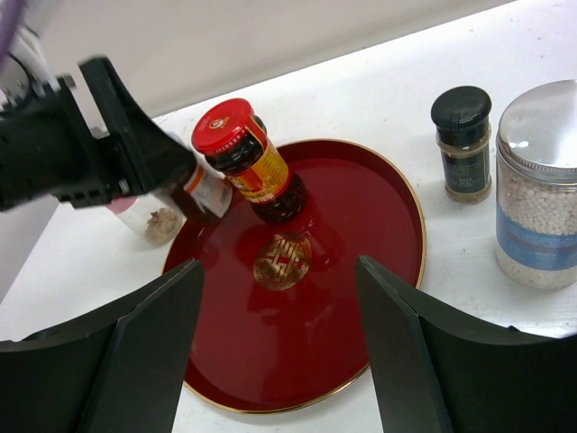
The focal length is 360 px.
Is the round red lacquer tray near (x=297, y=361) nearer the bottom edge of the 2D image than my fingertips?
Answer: Yes.
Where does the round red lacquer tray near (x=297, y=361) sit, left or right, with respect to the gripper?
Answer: The answer is right.
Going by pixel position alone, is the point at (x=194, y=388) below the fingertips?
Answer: Yes.
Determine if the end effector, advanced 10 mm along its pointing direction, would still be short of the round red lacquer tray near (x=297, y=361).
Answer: Yes
